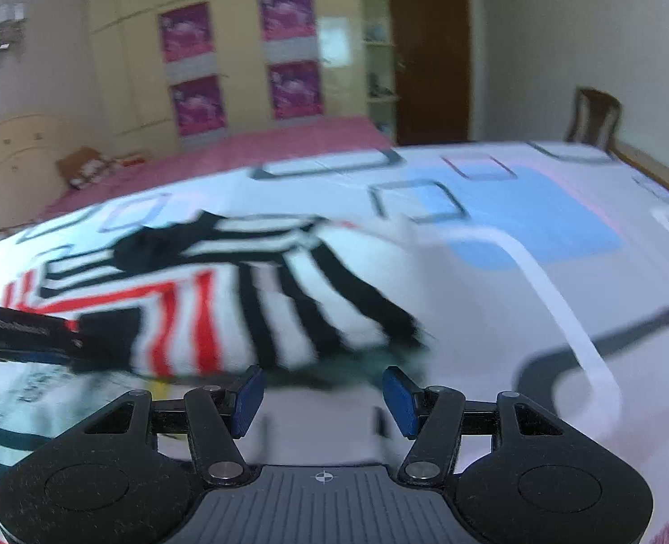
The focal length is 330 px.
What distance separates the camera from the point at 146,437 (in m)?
0.061

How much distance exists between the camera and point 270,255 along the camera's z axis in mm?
301

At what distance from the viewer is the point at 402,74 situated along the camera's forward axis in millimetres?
2578

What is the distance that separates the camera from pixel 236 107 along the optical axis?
85.51 inches

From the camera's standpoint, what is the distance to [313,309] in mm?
236

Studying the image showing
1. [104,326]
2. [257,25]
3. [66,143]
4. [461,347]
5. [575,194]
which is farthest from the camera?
[257,25]

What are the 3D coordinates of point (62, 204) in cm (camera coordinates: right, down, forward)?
(-142.4, -38.7, 130.6)

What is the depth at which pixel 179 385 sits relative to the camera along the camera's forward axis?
191 mm

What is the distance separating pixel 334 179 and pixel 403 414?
0.401m

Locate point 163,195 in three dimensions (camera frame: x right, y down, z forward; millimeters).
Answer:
(-281, -131, 494)

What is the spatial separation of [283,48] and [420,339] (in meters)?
2.441

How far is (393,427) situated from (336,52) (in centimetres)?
253.7

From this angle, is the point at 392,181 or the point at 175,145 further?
the point at 175,145

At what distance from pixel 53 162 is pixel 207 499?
2140 mm

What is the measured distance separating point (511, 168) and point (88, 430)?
578 millimetres

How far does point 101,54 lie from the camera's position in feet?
5.337

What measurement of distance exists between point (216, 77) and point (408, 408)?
2.548 meters

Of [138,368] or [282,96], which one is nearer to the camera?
[138,368]

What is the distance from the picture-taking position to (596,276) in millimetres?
244

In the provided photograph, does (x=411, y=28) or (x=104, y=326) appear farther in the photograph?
(x=411, y=28)

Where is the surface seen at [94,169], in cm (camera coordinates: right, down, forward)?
(-141.2, -63.7, 154.9)

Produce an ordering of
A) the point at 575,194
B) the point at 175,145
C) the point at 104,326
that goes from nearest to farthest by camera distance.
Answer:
the point at 104,326
the point at 575,194
the point at 175,145

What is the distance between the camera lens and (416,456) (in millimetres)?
60
